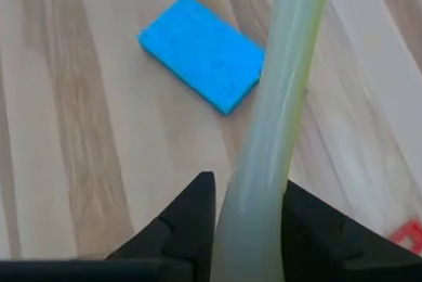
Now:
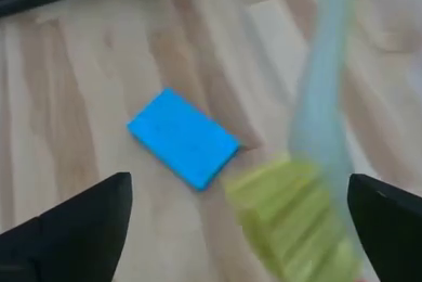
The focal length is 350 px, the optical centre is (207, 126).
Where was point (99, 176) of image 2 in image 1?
[105, 97]
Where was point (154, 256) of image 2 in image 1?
[171, 187]
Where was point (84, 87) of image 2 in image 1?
out of view
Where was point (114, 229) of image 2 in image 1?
on the gripper
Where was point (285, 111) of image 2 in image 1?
[327, 24]
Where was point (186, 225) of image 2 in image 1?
[209, 153]
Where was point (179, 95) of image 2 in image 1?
[200, 2]
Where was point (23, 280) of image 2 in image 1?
on the gripper
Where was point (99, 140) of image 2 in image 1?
[104, 55]
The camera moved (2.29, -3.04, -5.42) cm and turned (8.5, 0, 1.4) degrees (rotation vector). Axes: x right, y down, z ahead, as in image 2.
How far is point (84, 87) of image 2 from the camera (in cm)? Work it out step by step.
In image 1: out of view, so can't triangulate
Depth ≈ 41.8 cm
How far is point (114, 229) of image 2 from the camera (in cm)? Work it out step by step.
In image 1: it moves with the camera, so can't triangulate
Depth ≈ 9.0 cm
